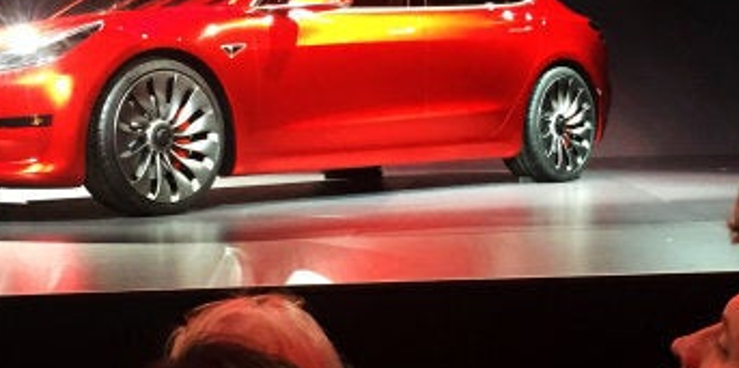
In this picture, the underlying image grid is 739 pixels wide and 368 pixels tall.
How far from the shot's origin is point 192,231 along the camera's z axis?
4.60 meters

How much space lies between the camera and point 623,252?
3579mm

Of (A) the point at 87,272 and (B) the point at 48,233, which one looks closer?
(A) the point at 87,272

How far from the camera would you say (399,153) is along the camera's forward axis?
5999 millimetres

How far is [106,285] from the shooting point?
3.17 m

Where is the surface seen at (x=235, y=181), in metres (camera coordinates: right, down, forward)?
(-0.58, -0.01, 6.92)

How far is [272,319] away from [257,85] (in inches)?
146

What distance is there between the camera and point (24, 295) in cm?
303

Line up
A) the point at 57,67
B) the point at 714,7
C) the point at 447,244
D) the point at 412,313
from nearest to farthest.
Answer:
the point at 412,313 → the point at 447,244 → the point at 57,67 → the point at 714,7

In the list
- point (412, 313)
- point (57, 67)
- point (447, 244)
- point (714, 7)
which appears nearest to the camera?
point (412, 313)

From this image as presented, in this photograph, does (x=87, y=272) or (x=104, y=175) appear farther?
(x=104, y=175)

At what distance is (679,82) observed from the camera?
28.3 ft

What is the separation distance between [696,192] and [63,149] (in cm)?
226

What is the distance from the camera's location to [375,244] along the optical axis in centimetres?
400

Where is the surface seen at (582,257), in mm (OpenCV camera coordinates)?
(465, 160, 3520)

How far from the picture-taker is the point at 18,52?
506 centimetres

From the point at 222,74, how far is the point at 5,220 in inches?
34.9

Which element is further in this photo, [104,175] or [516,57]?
[516,57]

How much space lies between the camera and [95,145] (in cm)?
506

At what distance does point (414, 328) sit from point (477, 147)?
3297mm

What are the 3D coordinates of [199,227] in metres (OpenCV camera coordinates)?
(-0.51, 0.13, 4.77)

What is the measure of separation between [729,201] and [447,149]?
1234mm

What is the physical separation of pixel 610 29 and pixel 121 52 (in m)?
4.00
